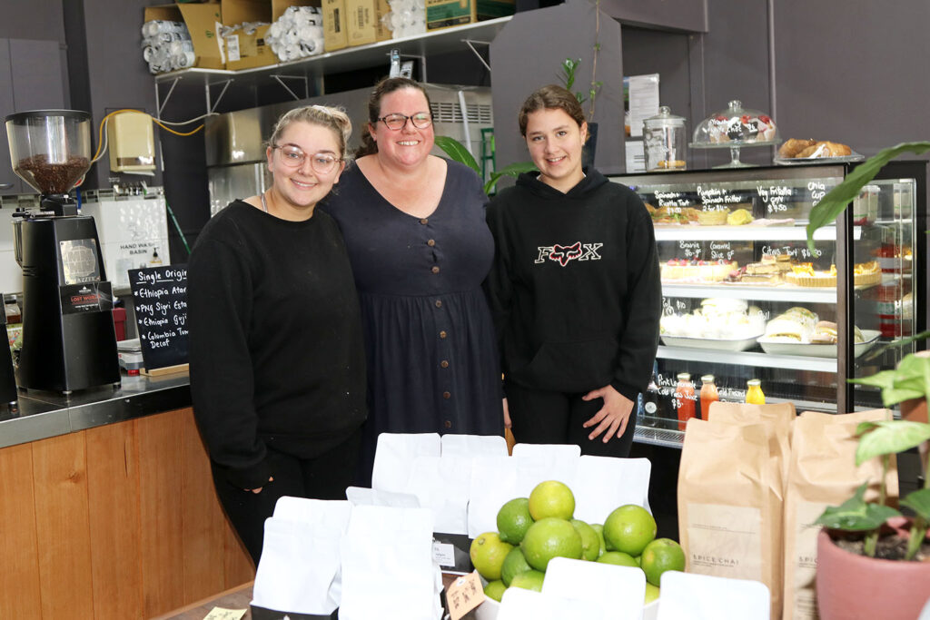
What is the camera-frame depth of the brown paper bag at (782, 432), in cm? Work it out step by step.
Edges: (782, 402), (782, 494)
Physical size parallel to the image plane ≈ 13.3 cm
Size in the image = 494 - 402 = 92 px
Focal length ≈ 890 px
Depth = focal length × physical size / size in the image = 890 × 13.3 / 92 = 128.7 cm
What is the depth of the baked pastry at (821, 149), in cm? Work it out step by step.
Edges: (795, 156), (853, 153)
Physical size parallel to the image plane ≈ 20.8 cm
Size in the image = √((853 - 795)² + (156 - 153)²) = 58 px
Depth = focal length × physical size / size in the image = 890 × 20.8 / 58 = 319.2 cm
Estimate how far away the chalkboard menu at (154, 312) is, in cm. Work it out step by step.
Edges: (156, 266), (171, 368)
Physical size parallel to the image plane ≈ 30.3 cm
Size in the image = √((171 - 156)² + (368 - 266)²) = 103 px
Depth = focal length × physical size / size in the image = 890 × 30.3 / 103 = 261.8 cm
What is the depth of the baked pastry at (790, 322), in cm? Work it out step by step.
Edges: (767, 323), (816, 326)
Physical size parallel to the image plane ≈ 18.6 cm
Size in the image = √((816 - 767)² + (326 - 323)²) = 49 px
Depth = focal length × physical size / size in the image = 890 × 18.6 / 49 = 337.8 cm
